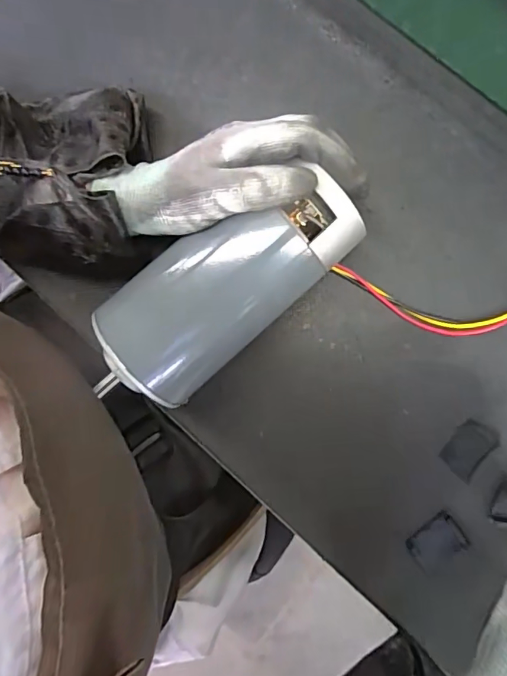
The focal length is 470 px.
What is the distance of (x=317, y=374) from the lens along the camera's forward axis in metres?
0.35

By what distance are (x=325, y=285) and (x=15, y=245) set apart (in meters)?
0.22

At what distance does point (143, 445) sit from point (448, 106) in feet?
1.12

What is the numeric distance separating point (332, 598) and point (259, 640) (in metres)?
0.20

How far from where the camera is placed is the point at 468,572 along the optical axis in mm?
347

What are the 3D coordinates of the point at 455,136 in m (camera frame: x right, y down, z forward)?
(0.158, -0.160, 0.326)

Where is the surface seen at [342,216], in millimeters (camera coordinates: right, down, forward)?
(54, -77, 269)

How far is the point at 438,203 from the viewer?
0.34m

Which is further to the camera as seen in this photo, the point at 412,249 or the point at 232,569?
the point at 232,569

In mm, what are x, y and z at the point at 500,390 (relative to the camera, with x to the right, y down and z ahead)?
(180, 31, 340)

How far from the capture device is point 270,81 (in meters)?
0.34

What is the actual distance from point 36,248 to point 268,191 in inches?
6.91

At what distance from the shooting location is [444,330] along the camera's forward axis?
33.9 cm

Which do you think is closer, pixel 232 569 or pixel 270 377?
pixel 270 377

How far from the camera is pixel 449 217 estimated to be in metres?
0.34

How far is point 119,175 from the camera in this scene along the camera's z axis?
28.8cm

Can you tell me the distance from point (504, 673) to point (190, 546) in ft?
0.69

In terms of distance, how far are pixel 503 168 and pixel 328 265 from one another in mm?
168

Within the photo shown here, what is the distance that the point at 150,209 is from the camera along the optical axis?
10.91 inches

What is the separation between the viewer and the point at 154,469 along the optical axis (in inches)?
14.18

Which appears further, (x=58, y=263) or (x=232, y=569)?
(x=232, y=569)
